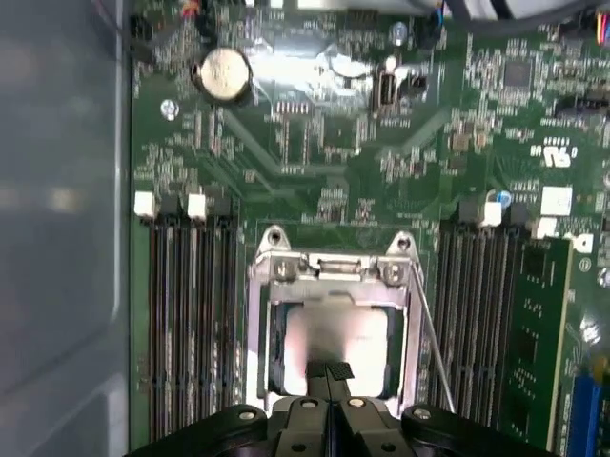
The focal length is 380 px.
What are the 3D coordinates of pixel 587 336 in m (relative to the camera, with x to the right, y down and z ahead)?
(0.130, 0.047, 0.171)

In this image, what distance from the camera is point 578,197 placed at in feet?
0.544

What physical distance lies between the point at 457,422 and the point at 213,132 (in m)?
0.138

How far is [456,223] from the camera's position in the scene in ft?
0.505

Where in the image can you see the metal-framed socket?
[328,268]

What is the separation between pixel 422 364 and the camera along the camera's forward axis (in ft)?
0.557

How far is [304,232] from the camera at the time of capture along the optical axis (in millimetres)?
166

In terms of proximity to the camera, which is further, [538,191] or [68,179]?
[538,191]

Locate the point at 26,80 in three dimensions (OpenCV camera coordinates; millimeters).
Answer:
(-77, -43, 104)

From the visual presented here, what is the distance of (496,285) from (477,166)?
53 mm

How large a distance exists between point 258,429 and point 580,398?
157mm

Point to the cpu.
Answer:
(335, 332)

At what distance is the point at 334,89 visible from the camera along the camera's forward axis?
161mm

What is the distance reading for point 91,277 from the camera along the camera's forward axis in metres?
0.142

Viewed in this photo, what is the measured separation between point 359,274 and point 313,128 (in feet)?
0.217

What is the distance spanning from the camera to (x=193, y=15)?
0.463 ft

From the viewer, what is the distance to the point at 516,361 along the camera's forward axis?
0.526 feet

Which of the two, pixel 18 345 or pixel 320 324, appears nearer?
pixel 18 345
